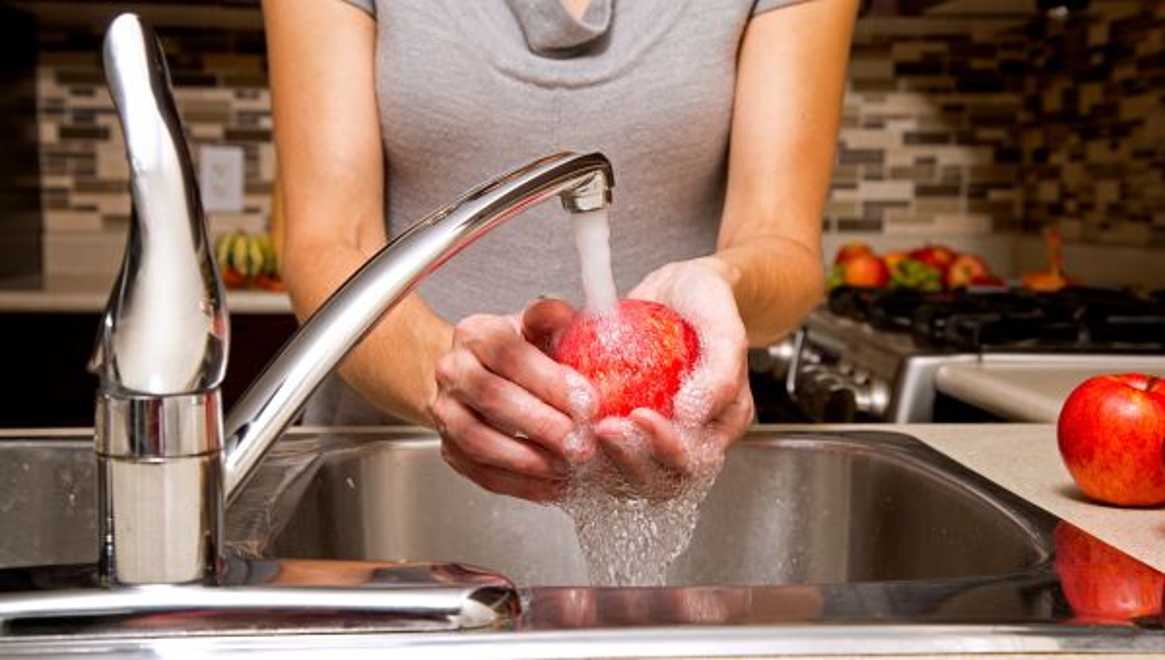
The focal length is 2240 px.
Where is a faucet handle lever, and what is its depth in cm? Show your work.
Location: (160, 239)
Opposite edges: (133, 14), (167, 395)
Span in pixels = sqrt((167 - 133)**2 + (395 - 14)**2) = 383 px
Physical span ~ 13.5 cm
Depth = focal length * physical span / span in pixels = 2240 * 13.5 / 383 = 79.0 cm
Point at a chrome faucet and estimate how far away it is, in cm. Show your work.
Location: (193, 330)
Opposite edges: (103, 575), (550, 156)
Span in pixels = sqrt((550 - 103)**2 + (575 - 156)**2) = 613 px
Physical span ~ 22.5 cm
Depth = focal length * physical span / span in pixels = 2240 * 22.5 / 613 = 82.2 cm
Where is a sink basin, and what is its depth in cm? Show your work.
Location: (732, 532)
Opposite edges: (278, 515), (1047, 521)
Span in pixels = sqrt((1047 - 278)**2 + (521 - 515)**2) = 769 px
Physical span ~ 43.1 cm
Depth = focal length * physical span / span in pixels = 2240 * 43.1 / 769 = 125.5 cm
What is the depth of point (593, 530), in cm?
103.9
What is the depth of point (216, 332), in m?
0.815
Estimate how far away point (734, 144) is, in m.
1.348
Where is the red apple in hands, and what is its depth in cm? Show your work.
Location: (630, 356)
Opposite edges: (552, 350), (696, 360)
Span in pixels = sqrt((696 - 552)**2 + (360 - 350)**2) = 144 px
Physical span ~ 6.5 cm
Depth = focal length * physical span / span in pixels = 2240 * 6.5 / 144 = 101.1 cm
